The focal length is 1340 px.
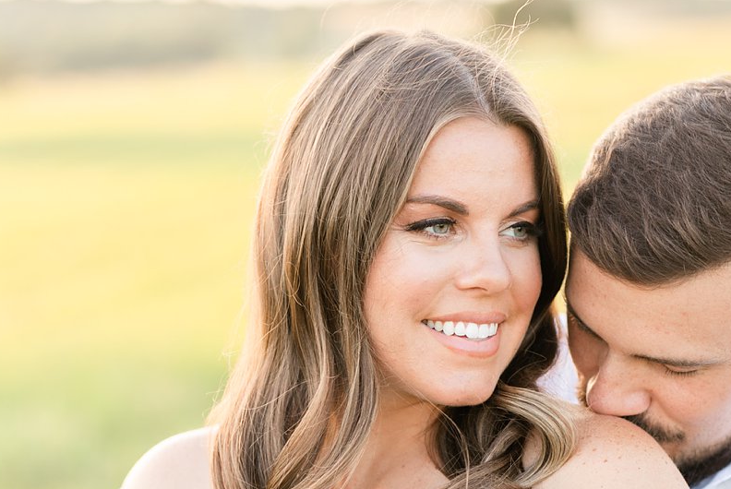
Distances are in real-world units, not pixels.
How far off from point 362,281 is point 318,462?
0.36 meters

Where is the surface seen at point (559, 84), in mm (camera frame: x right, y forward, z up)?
(4348, 29834, 3585)

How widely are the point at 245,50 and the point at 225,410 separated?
28.5m

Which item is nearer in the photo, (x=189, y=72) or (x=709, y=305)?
(x=709, y=305)

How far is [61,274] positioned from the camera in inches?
780

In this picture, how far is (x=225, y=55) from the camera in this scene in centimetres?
3090

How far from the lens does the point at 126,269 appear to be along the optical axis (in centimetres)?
1995

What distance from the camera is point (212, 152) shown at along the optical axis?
29040 millimetres

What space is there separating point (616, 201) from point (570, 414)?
0.41 metres

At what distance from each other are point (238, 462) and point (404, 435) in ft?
1.06

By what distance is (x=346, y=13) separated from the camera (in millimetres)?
3456

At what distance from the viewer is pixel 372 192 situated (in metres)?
2.38

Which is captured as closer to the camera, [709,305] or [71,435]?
[709,305]

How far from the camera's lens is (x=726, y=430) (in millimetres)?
2629

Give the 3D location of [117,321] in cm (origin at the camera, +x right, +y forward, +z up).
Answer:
(-297, 1647, -93)

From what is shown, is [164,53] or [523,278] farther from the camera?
[164,53]

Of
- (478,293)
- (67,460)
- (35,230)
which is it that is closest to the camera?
(478,293)

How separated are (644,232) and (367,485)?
2.35ft

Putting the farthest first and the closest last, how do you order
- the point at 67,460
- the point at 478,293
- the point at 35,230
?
the point at 35,230 > the point at 67,460 > the point at 478,293

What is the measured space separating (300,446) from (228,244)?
19716 millimetres

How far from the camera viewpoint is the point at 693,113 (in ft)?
8.38

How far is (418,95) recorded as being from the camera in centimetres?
240

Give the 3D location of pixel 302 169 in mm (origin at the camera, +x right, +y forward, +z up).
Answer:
(-115, 2497, 138)
